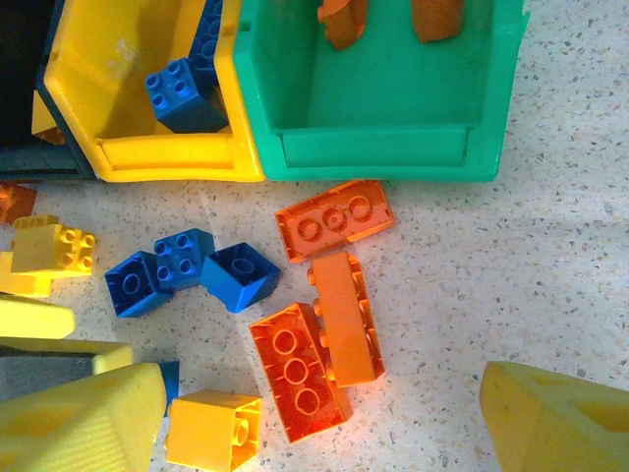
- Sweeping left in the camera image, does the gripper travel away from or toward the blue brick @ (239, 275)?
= toward
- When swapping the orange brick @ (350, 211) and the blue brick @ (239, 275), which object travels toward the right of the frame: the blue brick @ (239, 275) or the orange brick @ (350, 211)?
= the blue brick
